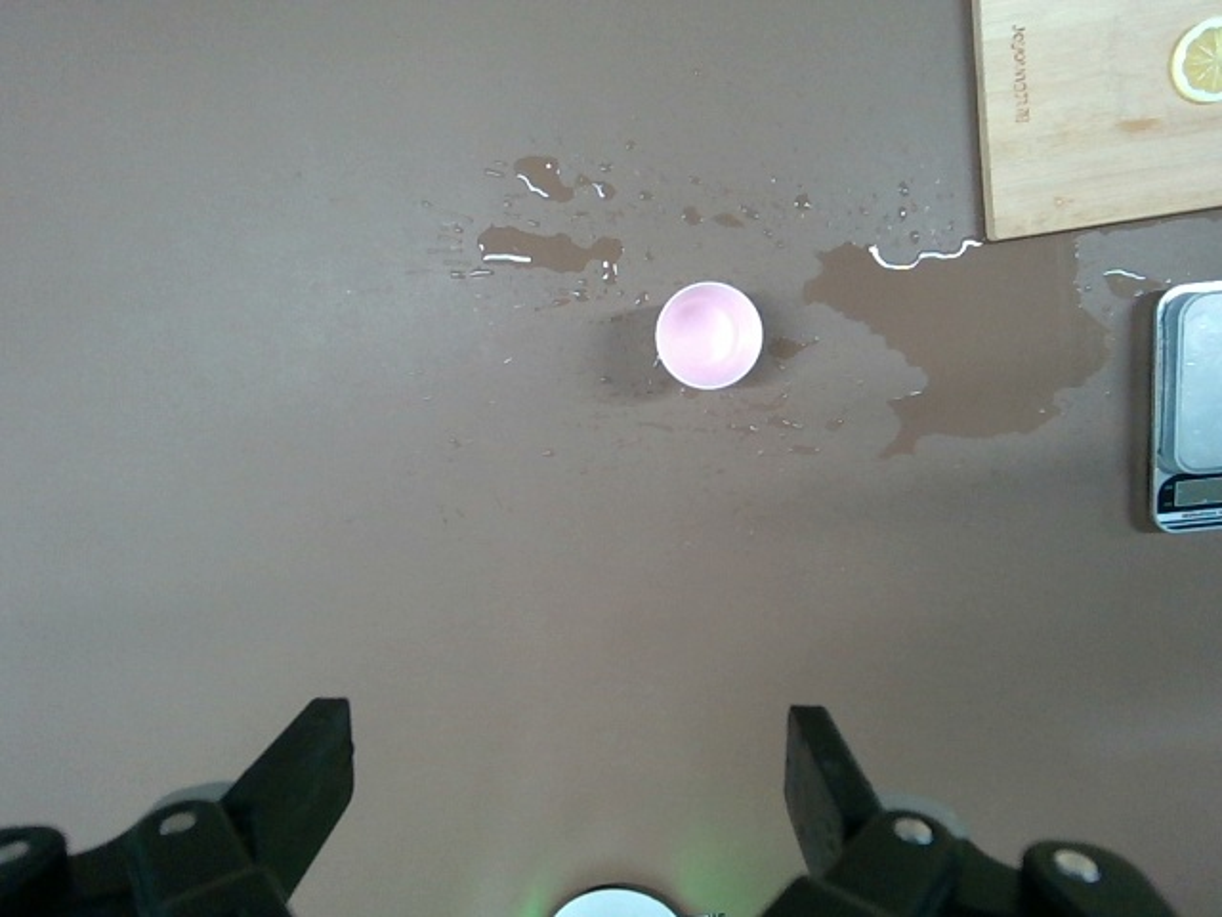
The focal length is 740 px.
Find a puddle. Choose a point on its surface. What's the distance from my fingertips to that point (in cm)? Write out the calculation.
Where the fingertips would meet: at (570, 746), depth: about 16.4 cm
Puddle: at (999, 335), depth: about 61.0 cm
Forward = object depth - fingertip depth = 61.0 - 16.4 = 44.6 cm
Right of the fingertips: about 32.7 cm
Down from the fingertips: about -17.1 cm
Total distance = sqrt(forward^2 + right^2 + down^2) = sqrt(44.6^2 + 32.7^2 + (-17.1)^2) = 57.9 cm
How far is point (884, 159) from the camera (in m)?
0.586
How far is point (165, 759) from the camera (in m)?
0.702
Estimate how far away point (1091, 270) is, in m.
0.598
